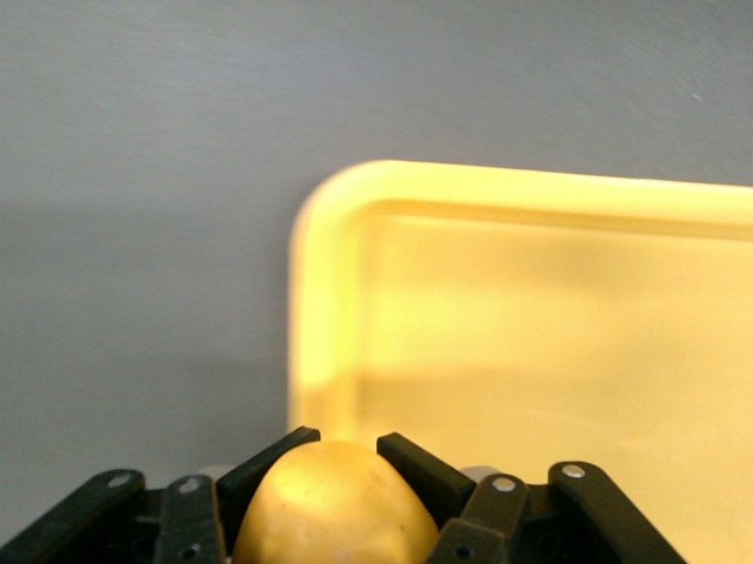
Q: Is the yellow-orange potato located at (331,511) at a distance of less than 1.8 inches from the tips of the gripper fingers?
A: No.
